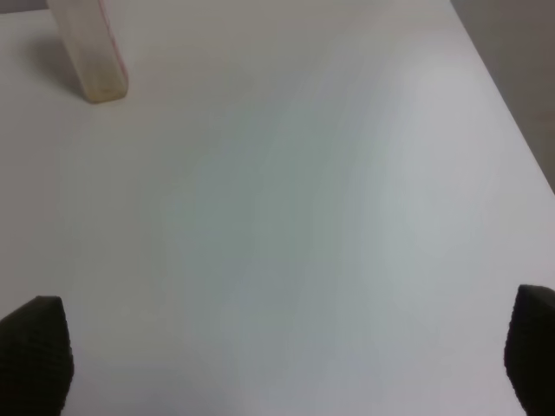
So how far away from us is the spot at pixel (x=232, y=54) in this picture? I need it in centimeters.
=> roughly 55.2 centimeters
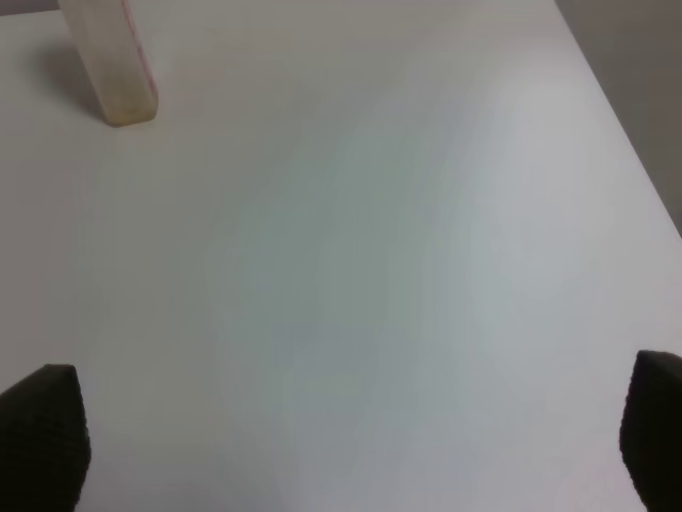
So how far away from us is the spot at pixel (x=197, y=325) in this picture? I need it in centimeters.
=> roughly 38.8 centimeters
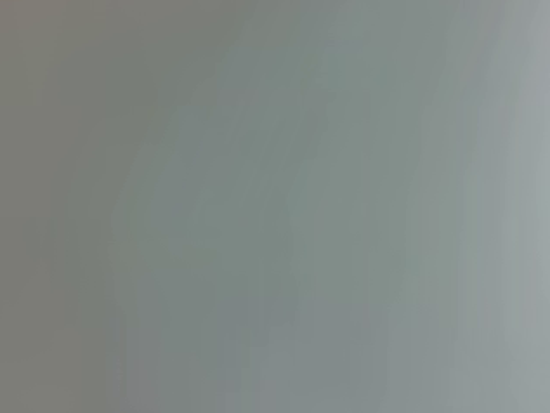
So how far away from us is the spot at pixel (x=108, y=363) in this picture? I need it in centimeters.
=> roughly 37.7 centimeters
